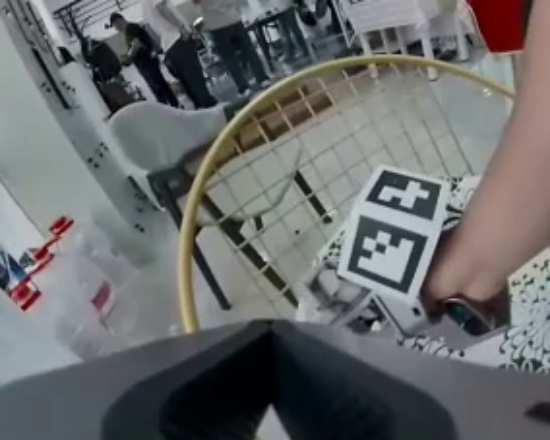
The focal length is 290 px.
what depth is the spot at (4, 103) at
Answer in feet. Reply in plain English. -> The camera is 3.3 ft from the spot at (4, 103).
Compute the depth of the spot at (432, 146) in camera coordinates. Answer in feet. Reply in plain English. -> About 4.5 ft.
Which of the spot at (31, 105) and the spot at (432, 223) is the camera farther from? Reply in plain English. -> Looks like the spot at (31, 105).
